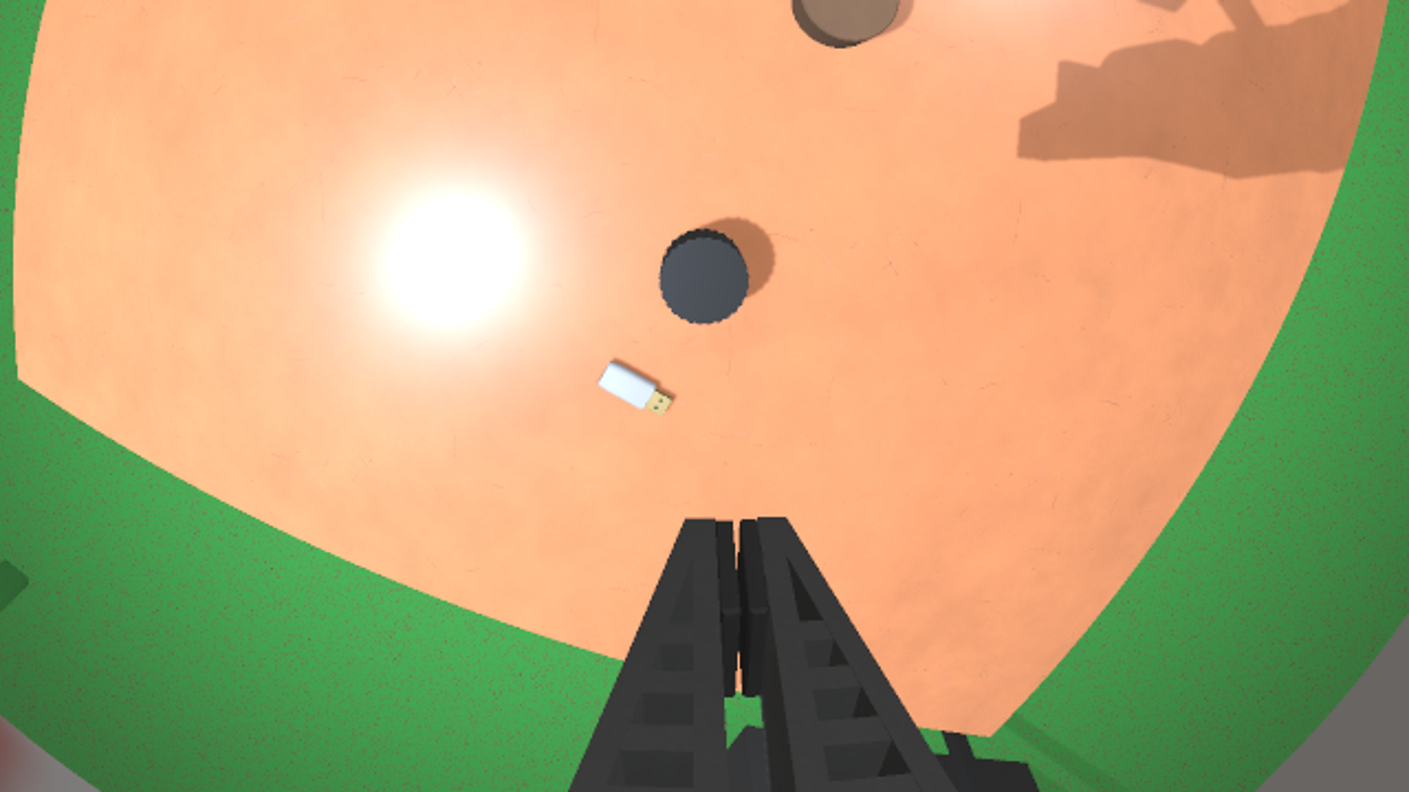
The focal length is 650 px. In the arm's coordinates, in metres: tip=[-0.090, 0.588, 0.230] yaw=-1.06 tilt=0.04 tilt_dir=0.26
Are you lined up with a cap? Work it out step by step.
Cap: pixel (703, 278)
Spot straight below the gripper: (700, 253)
Offset right in the picture ≈ 0.001 m
Offset up in the picture ≈ -0.012 m
Picture right, in the arm's axes = (cos(yaw), sin(yaw)) = (cos(-1.06), sin(-1.06)) = (0.489, -0.872)
Picture up, in the arm's axes = (-sin(yaw), cos(yaw)) = (0.872, 0.489)
Move = offset right × picture right + offset up × picture up = 0.001 × (0.489, -0.872) + (-0.012) × (0.872, 0.489) = (-0.010, -0.007) m
Goal = tip + move = (-0.090, 0.588) + (-0.010, -0.007) = (-0.100, 0.581) m
Distance to move = √((-0.010)² + (-0.007)²) = 0.012 m
Lined up (within 0.02 m)? 0.012 < 0.02, so yes
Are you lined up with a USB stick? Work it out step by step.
USB stick: pixel (632, 388)
Spot straight below the gripper: (700, 253)
Offset right in the picture ≈ -0.037 m
Offset up in the picture ≈ -0.081 m
Picture right, in the arm's axes = (cos(yaw), sin(yaw)) = (cos(-1.06), sin(-1.06)) = (0.489, -0.872)
Picture up, in the arm's axes = (-sin(yaw), cos(yaw)) = (0.872, 0.489)
Move = offset right × picture right + offset up × picture up = -0.037 × (0.489, -0.872) + (-0.081) × (0.872, 0.489) = (-0.089, -0.007) m
Goal = tip + move = (-0.090, 0.588) + (-0.089, -0.007) = (-0.179, 0.581) m
Distance to move = √((-0.089)² + (-0.007)²) = 0.089 m
Lined up (within 0.02 m)? 0.089 ≥ 0.02, so no
